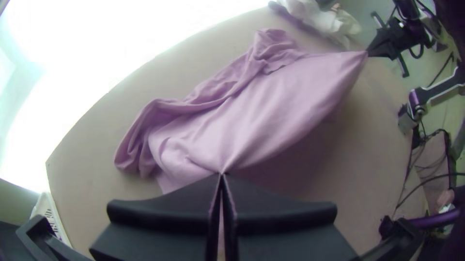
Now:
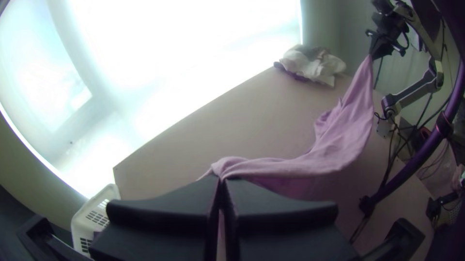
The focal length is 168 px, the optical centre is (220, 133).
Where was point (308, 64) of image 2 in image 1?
[319, 13]
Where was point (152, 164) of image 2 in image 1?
[84, 161]
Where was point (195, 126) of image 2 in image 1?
[144, 89]
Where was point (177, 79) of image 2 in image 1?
[121, 17]
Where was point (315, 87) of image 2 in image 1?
[327, 44]
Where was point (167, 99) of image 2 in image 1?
[106, 48]
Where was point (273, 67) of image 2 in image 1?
[268, 8]
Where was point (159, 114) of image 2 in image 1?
[96, 71]
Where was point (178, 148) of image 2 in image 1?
[116, 132]
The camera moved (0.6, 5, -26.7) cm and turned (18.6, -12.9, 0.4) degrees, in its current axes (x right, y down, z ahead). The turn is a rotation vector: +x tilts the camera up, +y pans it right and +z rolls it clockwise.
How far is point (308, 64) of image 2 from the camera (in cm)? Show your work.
Match in image 1: (319, 13)
Lens distortion: too large to triangulate
Depth ≈ 67.7 cm
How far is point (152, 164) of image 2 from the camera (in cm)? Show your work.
Match in image 1: (84, 161)
Lens distortion: too large to triangulate
Depth ≈ 58.5 cm
